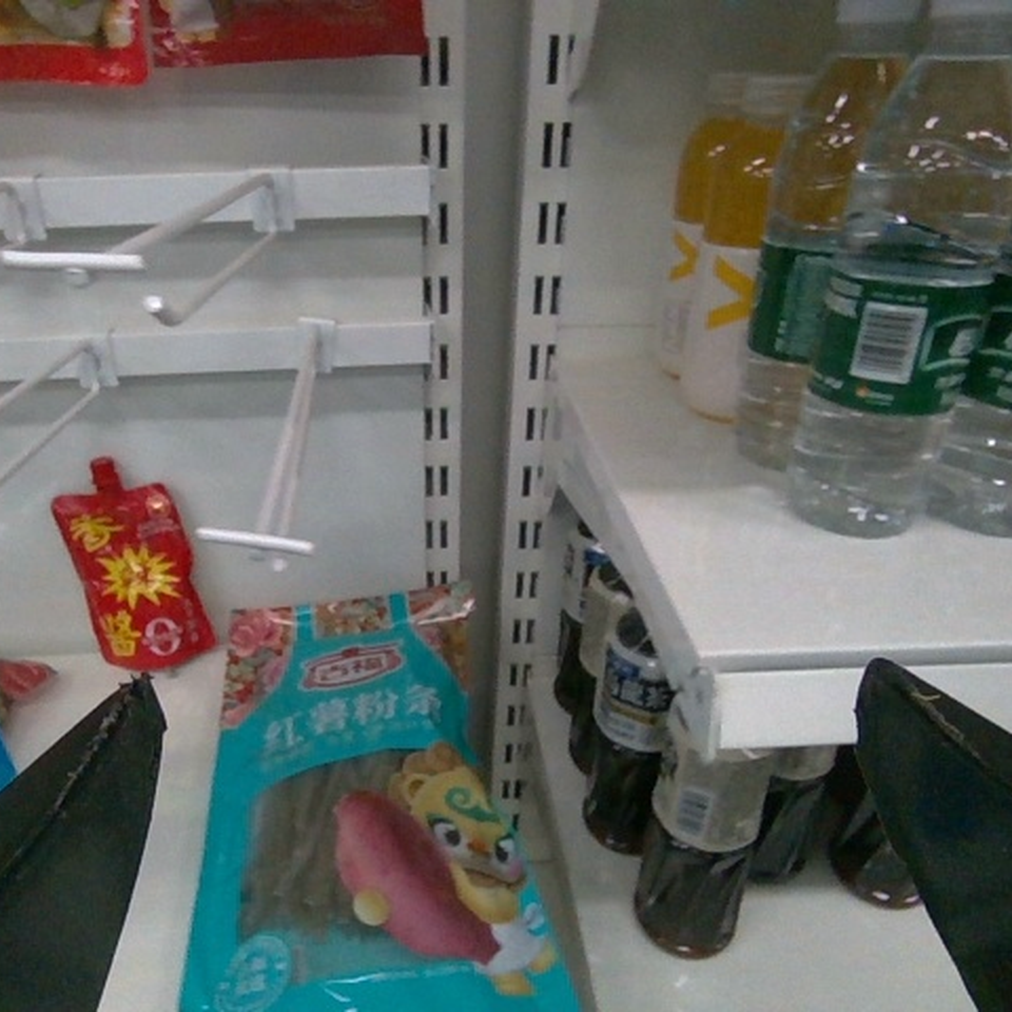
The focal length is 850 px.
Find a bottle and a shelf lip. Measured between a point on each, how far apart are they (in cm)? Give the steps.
Bottle: pixel (937, 180), depth ≈ 31.6 cm
Shelf lip: pixel (749, 606), depth ≈ 34.1 cm
Offset across the image ≈ 17.5 cm
Depth offset = 34.1 - 31.6 = 2.5 cm
Straight-line distance = √(offset across the image² + depth offset²) = √(17.5² + 2.5²) = 17.7 cm
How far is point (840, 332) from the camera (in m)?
0.354
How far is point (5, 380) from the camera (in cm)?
58.1
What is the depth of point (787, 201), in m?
0.395
